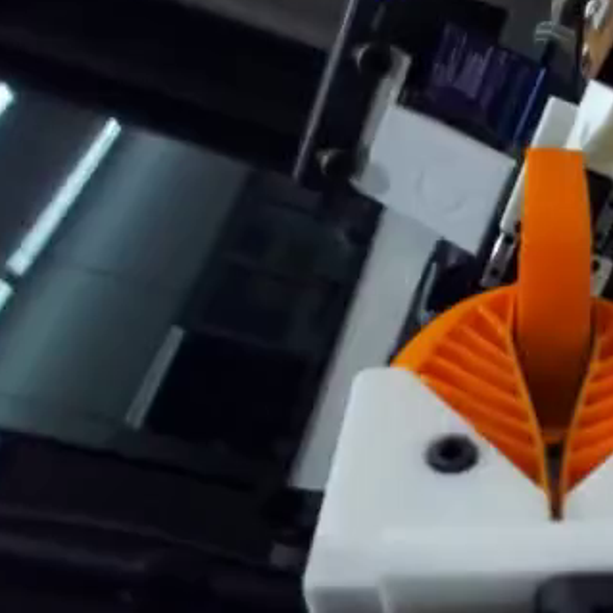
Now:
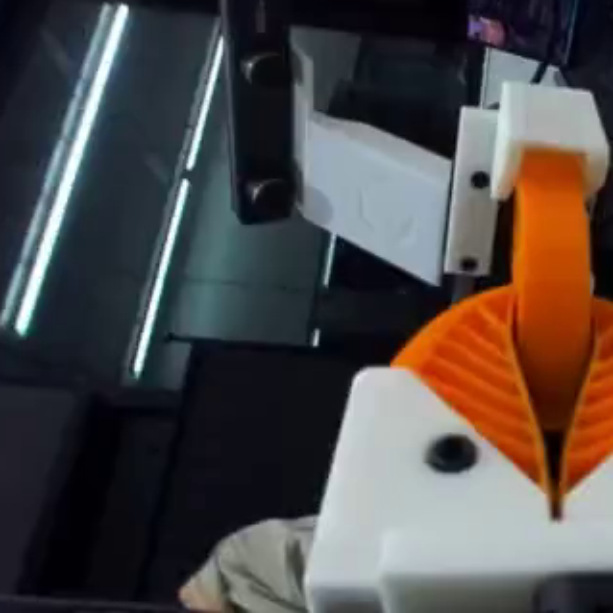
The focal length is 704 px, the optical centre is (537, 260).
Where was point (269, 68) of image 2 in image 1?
[373, 57]
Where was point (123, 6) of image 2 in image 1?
[4, 87]
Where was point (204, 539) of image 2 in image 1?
out of view
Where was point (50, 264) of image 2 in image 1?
out of view
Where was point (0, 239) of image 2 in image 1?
out of view
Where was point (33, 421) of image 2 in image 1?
out of view
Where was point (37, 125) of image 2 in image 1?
out of view
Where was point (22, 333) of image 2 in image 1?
out of view
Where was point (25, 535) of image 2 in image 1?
out of view
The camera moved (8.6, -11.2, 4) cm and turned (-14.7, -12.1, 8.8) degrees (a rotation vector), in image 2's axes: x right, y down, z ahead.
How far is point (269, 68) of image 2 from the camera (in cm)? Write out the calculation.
Match in image 1: (373, 57)
Lens distortion: small
Corrected for the turn = (373, 57) rotated by (14.7, 12.1, -8.8) degrees = (470, -129)
Disparity in x = 470 - 269 = 201 px
Pixels from centre = 470 - 537 = -67 px
Depth = (focal length * move right - pixels from centre * move ahead) / disparity = (704 * 8.6 - (-67) * 4) / 201 = (6054.4 - (-268)) / 201 = 6322.4 / 201 = 31.5 cm
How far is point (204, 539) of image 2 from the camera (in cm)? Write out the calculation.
Match in image 1: out of view, so can't triangulate
Depth by eye ~ 165.0 cm
